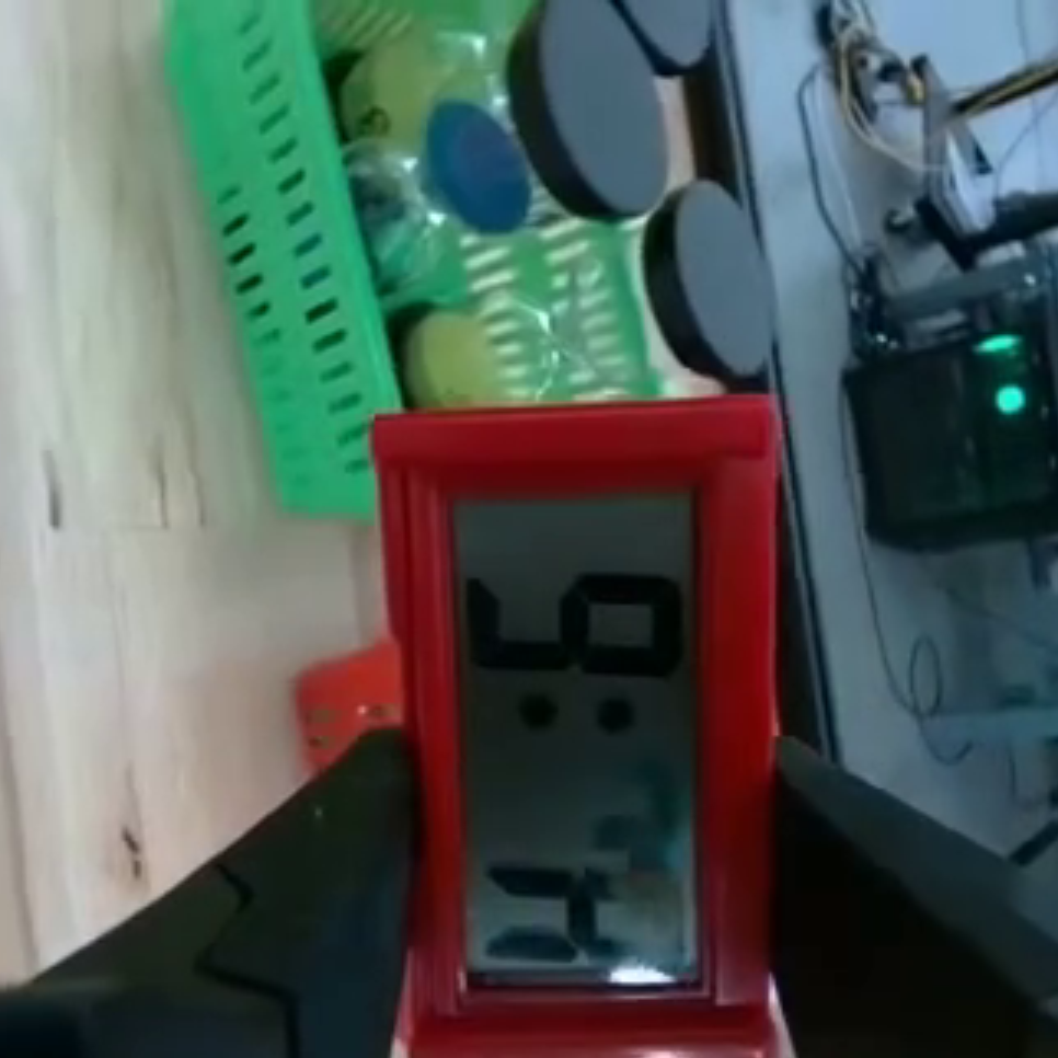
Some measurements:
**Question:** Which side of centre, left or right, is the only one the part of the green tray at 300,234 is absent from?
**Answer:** right

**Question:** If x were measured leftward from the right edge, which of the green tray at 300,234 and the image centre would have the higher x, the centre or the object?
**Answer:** the object

